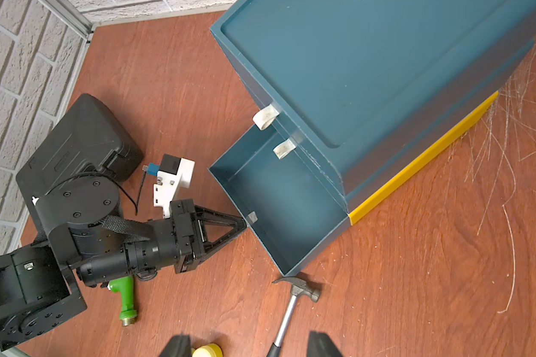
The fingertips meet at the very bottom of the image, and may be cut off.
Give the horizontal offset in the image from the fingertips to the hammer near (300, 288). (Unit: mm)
Roughly 64 millimeters to the right.
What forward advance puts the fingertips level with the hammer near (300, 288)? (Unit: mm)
225 millimeters from the fingertips.
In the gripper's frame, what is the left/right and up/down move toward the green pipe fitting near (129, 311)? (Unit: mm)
Go 199 millimeters to the left and 287 millimeters down.
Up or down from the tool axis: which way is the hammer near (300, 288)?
In the end effector's frame, pointing straight at the hammer near (300, 288) requires the gripper to move down.
